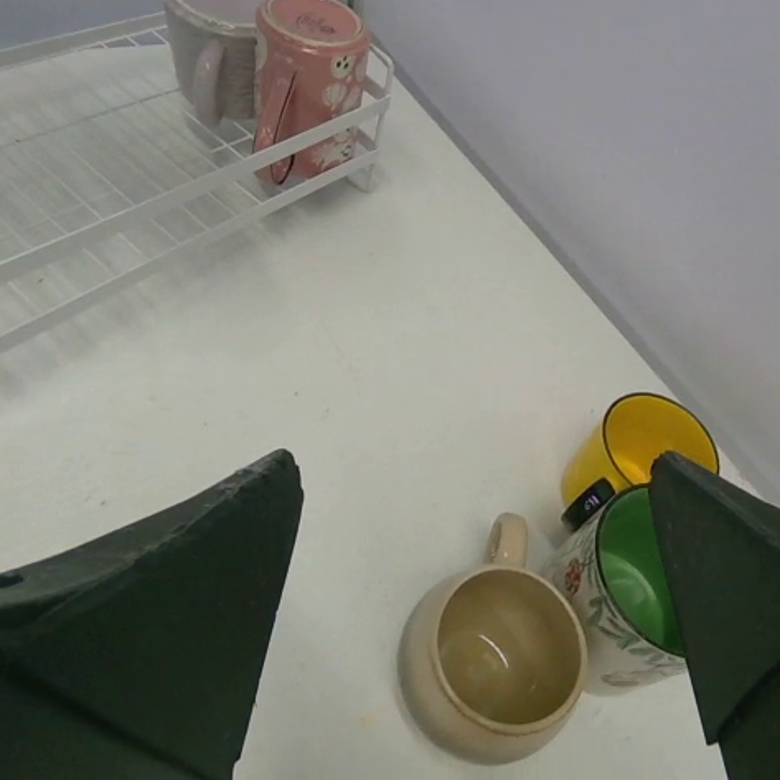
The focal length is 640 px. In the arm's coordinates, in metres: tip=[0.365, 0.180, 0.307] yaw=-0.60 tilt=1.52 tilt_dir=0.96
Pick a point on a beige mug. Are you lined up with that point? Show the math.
Beige mug: pixel (492, 647)
Where the gripper would land, going straight down: (345, 703)
Offset right in the picture ≈ 0.085 m
Offset up in the picture ≈ 0.035 m
Picture right, in the arm's axes = (cos(yaw), sin(yaw)) = (cos(-0.60), sin(-0.60)) = (0.825, -0.565)
Picture up, in the arm's axes = (-sin(yaw), cos(yaw)) = (0.565, 0.825)
Move = offset right × picture right + offset up × picture up = 0.085 × (0.825, -0.565) + 0.035 × (0.565, 0.825) = (0.090, -0.019) m
Target = tip + move = (0.365, 0.180) + (0.090, -0.019) = (0.455, 0.161) m
Length of the move = √(0.090² + (-0.019)²) = 0.092 m
Lined up (within 0.02 m)? 0.092 ≥ 0.02, so no
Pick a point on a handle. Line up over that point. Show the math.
Handle: pixel (507, 545)
Where the gripper would land, going straight down: (345, 703)
Offset right in the picture ≈ 0.077 m
Offset up in the picture ≈ 0.078 m
Picture right, in the arm's axes = (cos(yaw), sin(yaw)) = (cos(-0.60), sin(-0.60)) = (0.825, -0.565)
Picture up, in the arm's axes = (-sin(yaw), cos(yaw)) = (0.565, 0.825)
Move = offset right × picture right + offset up × picture up = 0.077 × (0.825, -0.565) + 0.078 × (0.565, 0.825) = (0.108, 0.021) m
Target = tip + move = (0.365, 0.180) + (0.108, 0.021) = (0.473, 0.201) m
Length of the move = √(0.108² + 0.021²) = 0.110 m
Lined up before the move (within 0.02 m)? 0.110 ≥ 0.02, so no
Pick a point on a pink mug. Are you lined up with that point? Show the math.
Pink mug: pixel (312, 42)
Where the gripper would land, going straight down: (345, 703)
Offset right in the picture ≈ -0.096 m
Offset up in the picture ≈ 0.409 m
Picture right, in the arm's axes = (cos(yaw), sin(yaw)) = (cos(-0.60), sin(-0.60)) = (0.825, -0.565)
Picture up, in the arm's axes = (-sin(yaw), cos(yaw)) = (0.565, 0.825)
Move = offset right × picture right + offset up × picture up = -0.096 × (0.825, -0.565) + 0.409 × (0.565, 0.825) = (0.152, 0.392) m
Target = tip + move = (0.365, 0.180) + (0.152, 0.392) = (0.517, 0.572) m
Length of the move = √(0.152² + 0.392²) = 0.420 m
Lined up (within 0.02 m)? 0.420 ≥ 0.02, so no
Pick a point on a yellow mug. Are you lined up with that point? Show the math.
Yellow mug: pixel (642, 426)
Where the gripper would land, going straight down: (345, 703)
Offset right in the picture ≈ 0.191 m
Offset up in the picture ≈ 0.192 m
Picture right, in the arm's axes = (cos(yaw), sin(yaw)) = (cos(-0.60), sin(-0.60)) = (0.825, -0.565)
Picture up, in the arm's axes = (-sin(yaw), cos(yaw)) = (0.565, 0.825)
Move = offset right × picture right + offset up × picture up = 0.191 × (0.825, -0.565) + 0.192 × (0.565, 0.825) = (0.266, 0.050) m
Target = tip + move = (0.365, 0.180) + (0.266, 0.050) = (0.631, 0.230) m
Length of the move = √(0.266² + 0.050²) = 0.271 m
Lined up (within 0.02 m)? 0.271 ≥ 0.02, so no
